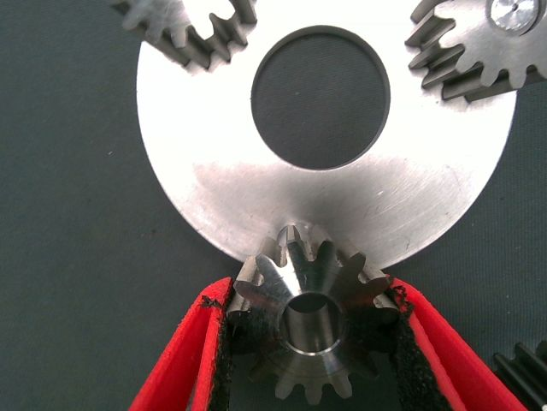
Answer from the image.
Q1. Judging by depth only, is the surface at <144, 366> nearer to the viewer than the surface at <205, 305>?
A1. no

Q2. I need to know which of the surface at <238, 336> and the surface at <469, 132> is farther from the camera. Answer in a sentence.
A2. That would be the surface at <469, 132>.

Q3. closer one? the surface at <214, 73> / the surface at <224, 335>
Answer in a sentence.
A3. The closer one is the surface at <224, 335>.

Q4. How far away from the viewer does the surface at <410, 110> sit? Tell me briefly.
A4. Roughly 116 mm.

